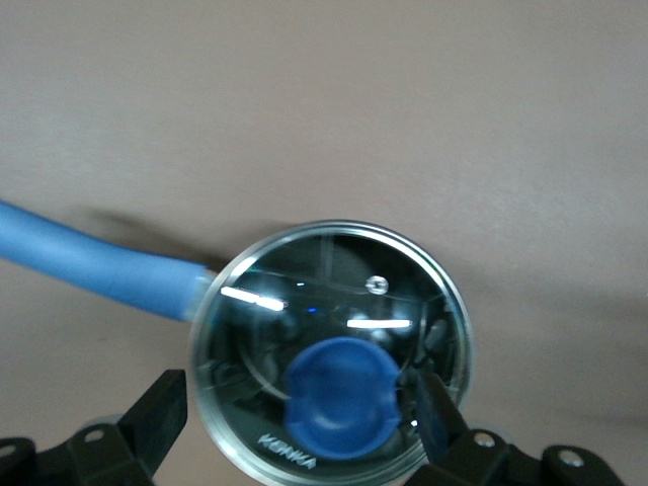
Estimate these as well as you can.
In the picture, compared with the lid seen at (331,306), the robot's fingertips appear lower.
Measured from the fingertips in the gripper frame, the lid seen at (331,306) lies 13 mm right, 19 mm up and 82 mm forward.
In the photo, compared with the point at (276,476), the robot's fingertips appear higher.
